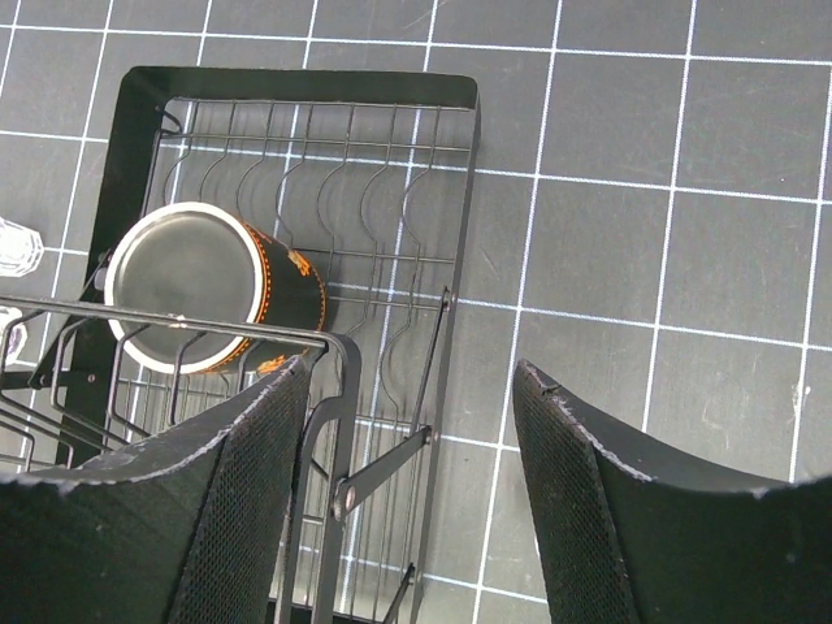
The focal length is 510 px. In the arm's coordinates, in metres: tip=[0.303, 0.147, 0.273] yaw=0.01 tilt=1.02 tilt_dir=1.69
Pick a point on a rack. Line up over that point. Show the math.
Rack: at (347, 165)
Spot straight below the gripper: (469, 377)
Offset right in the picture ≈ -0.101 m
Offset up in the picture ≈ 0.178 m
Picture right, in the arm's axes = (cos(yaw), sin(yaw)) = (cos(0.01), sin(0.01)) = (1.000, 0.010)
Picture up, in the arm's axes = (-sin(yaw), cos(yaw)) = (-0.010, 1.000)
Move = offset right × picture right + offset up × picture up = -0.101 × (1.000, 0.010) + 0.178 × (-0.010, 1.000) = (-0.103, 0.177) m
Goal = tip + move = (0.303, 0.147) + (-0.103, 0.177) = (0.200, 0.324) m
Distance to move = √((-0.103)² + 0.177²) = 0.205 m
Already lined up (within 0.02 m)? 0.205 ≥ 0.02, so no
